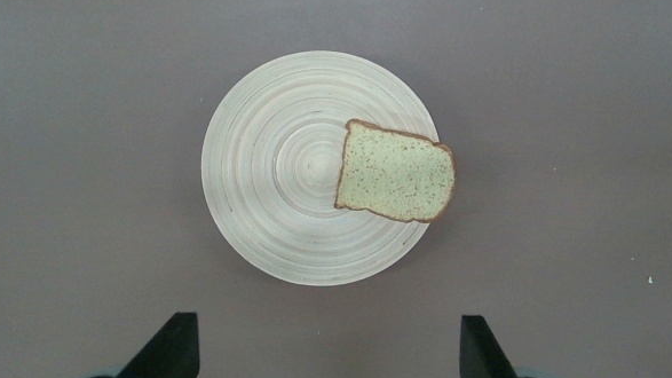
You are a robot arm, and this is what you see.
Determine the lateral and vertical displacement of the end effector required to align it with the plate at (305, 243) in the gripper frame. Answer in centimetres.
To line the gripper up with the plate at (305, 243) in its own frame, it should move 6.2cm to the left and 8.9cm down.
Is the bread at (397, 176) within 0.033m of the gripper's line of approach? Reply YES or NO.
NO.
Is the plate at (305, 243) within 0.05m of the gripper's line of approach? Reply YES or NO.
NO.
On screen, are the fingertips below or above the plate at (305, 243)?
In the camera image, the fingertips are below the plate at (305, 243).
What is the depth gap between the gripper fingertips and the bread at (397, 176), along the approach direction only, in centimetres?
The bread at (397, 176) lies ahead of the gripper tips, along the gripper axis, by 38.2cm.
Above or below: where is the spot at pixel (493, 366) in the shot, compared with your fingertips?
In the shot, the spot at pixel (493, 366) is below the fingertips.
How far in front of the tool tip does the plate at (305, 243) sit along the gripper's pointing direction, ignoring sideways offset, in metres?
The gripper's remaining advance to be level with the plate at (305, 243) is 0.414m.
